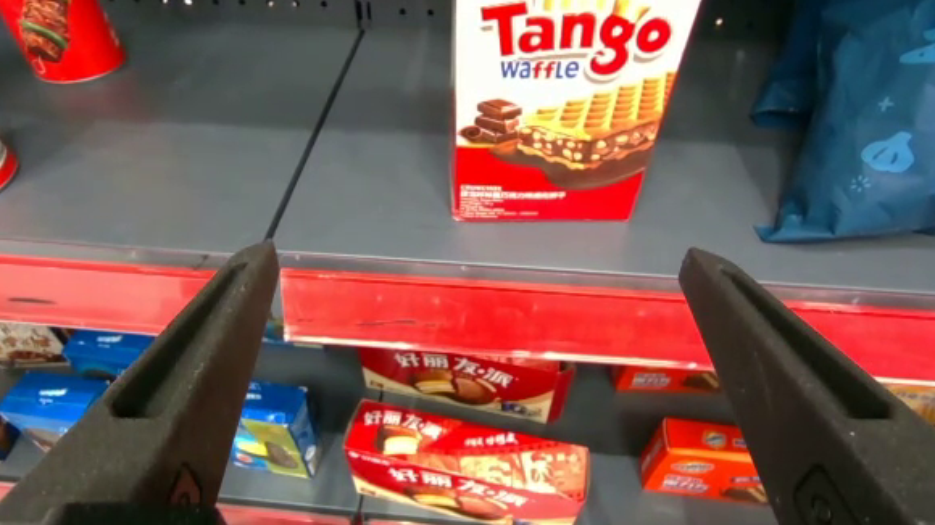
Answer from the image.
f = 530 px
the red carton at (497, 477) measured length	23.6 cm
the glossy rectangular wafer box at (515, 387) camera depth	61.5 cm
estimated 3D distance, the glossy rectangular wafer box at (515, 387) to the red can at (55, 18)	54.0 cm
